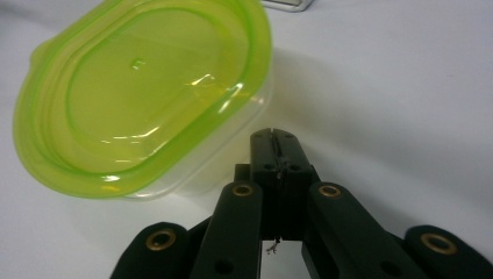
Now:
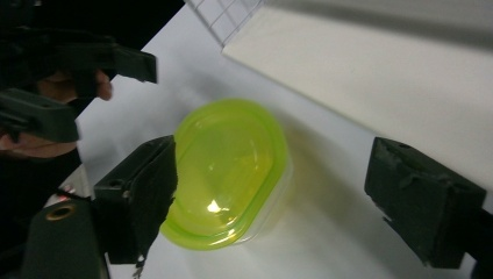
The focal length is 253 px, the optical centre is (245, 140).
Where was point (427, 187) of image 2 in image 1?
on the gripper
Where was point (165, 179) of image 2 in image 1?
on the gripper
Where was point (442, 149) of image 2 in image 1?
out of view
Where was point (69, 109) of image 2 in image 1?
moved
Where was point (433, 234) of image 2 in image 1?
on the gripper
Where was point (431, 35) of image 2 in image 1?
out of view
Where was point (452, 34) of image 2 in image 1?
out of view
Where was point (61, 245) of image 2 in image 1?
on the gripper
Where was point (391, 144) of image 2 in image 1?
on the gripper
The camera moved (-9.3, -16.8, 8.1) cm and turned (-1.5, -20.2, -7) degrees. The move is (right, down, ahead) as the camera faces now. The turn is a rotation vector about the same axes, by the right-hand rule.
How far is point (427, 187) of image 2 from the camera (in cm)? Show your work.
Match in image 1: it moves with the camera, so can't triangulate
Depth by eye ≈ 6.8 cm
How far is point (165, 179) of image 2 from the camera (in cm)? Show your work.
Match in image 1: it moves with the camera, so can't triangulate
Depth by eye ≈ 8.7 cm
